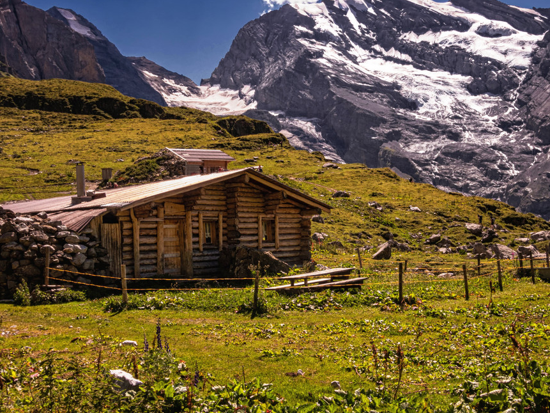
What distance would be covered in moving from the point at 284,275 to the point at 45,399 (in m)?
18.0

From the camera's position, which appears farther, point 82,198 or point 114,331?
point 82,198

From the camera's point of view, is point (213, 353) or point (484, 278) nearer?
point (213, 353)

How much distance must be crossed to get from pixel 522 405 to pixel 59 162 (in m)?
76.0

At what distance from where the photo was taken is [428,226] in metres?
51.6

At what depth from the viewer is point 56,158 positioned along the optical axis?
255ft

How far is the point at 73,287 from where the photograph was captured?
2150 cm

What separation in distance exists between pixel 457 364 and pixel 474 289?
1180 centimetres

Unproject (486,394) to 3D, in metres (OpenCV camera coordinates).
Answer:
(3.84, 3.41, 8.30)

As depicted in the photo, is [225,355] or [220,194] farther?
[220,194]

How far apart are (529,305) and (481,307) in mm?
2058

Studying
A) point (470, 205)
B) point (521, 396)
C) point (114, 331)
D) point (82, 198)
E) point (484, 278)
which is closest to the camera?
point (521, 396)

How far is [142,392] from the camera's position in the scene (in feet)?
28.0

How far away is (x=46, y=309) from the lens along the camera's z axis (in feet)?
61.1

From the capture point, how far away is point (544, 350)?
1183cm

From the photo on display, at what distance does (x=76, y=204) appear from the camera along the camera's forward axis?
28987 mm

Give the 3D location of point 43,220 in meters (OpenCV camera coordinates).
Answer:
(-10.64, 0.72, 23.59)

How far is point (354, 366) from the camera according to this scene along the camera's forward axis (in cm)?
1106

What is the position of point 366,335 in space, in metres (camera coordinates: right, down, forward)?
(2.81, 3.94, 14.38)

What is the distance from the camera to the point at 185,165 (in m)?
60.0

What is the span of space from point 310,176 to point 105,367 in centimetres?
6496

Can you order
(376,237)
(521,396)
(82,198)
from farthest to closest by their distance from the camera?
(376,237)
(82,198)
(521,396)

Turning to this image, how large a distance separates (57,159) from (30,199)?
33862 mm
